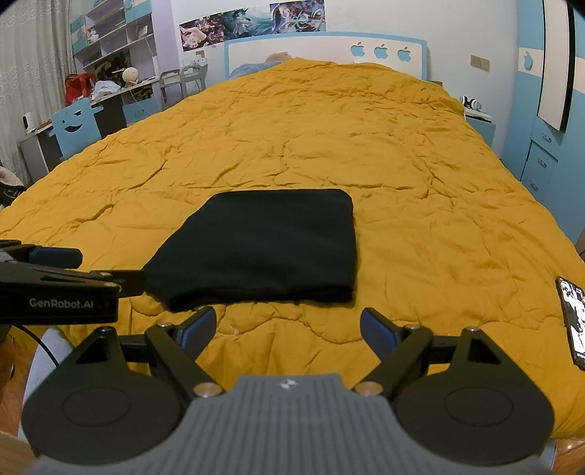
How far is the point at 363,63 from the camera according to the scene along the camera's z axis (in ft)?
4.621

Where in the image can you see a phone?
(572,322)

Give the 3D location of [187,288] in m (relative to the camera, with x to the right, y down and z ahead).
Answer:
(-0.101, 0.043, 0.256)

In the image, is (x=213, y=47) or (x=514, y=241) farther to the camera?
(x=213, y=47)

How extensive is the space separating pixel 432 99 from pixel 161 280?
4.799ft

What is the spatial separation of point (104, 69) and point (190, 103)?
2053mm

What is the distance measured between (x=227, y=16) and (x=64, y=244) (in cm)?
218.9

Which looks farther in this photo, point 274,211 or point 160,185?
point 160,185

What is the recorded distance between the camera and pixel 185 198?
0.484 meters

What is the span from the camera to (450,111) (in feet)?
3.478

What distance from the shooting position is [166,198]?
49.4 cm

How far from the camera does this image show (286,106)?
3.621ft

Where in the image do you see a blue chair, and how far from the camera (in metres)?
[75, 126], 1.389 metres

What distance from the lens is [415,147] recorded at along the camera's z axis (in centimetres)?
65.4

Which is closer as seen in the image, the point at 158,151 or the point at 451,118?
the point at 158,151

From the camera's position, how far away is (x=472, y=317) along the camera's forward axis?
8.69 inches

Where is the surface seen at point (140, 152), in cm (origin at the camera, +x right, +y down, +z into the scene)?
(-47.8, -29.8, 74.6)

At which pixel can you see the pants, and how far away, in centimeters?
[267, 252], 30.3 centimeters

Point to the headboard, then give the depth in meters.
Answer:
(329, 51), 1.574 meters

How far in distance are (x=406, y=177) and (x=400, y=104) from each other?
823 mm

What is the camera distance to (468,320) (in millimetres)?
219
